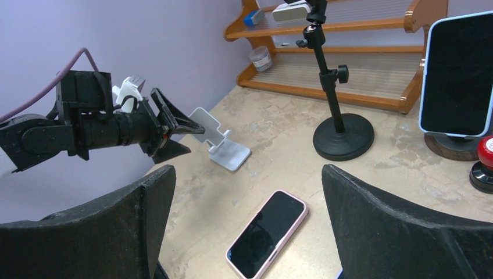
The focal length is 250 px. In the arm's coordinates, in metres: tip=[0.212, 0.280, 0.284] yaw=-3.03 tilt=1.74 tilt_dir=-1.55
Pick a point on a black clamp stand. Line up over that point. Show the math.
Black clamp stand: pixel (345, 133)
Spot straight below the gripper: below the picture
Offset right in the picture ≈ 0.077 m
Offset up in the picture ≈ 0.260 m
Picture right, in the arm's axes = (cos(yaw), sin(yaw)) = (cos(-3.03), sin(-3.03)) = (-0.994, -0.111)
Picture up, in the arm's axes = (-sin(yaw), cos(yaw)) = (0.111, -0.994)
Move = offset right · picture right + offset up · picture up = 0.077 · (-0.994, -0.111) + 0.260 · (0.111, -0.994) = (-0.048, -0.267) m
Target = tip + move = (0.212, 0.280) + (-0.048, -0.267) = (0.164, 0.013) m
Distance to move = √((-0.048)² + (-0.267)²) = 0.271 m
Lined up to begin with (within 0.02 m)? 0.271 ≥ 0.02, so no
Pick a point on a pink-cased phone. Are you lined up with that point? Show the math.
Pink-cased phone: pixel (283, 241)
Spot straight below the gripper: below the picture
Offset right in the picture ≈ -0.069 m
Offset up in the picture ≈ 0.093 m
Picture right, in the arm's axes = (cos(yaw), sin(yaw)) = (cos(-3.03), sin(-3.03)) = (-0.994, -0.111)
Picture up, in the arm's axes = (-sin(yaw), cos(yaw)) = (0.111, -0.994)
Move = offset right · picture right + offset up · picture up = -0.069 · (-0.994, -0.111) + 0.093 · (0.111, -0.994) = (0.079, -0.085) m
Target = tip + move = (0.212, 0.280) + (0.079, -0.085) = (0.291, 0.195) m
Distance to move = √(0.079² + (-0.085)²) = 0.116 m
Lined up (within 0.02 m)? 0.116 ≥ 0.02, so no
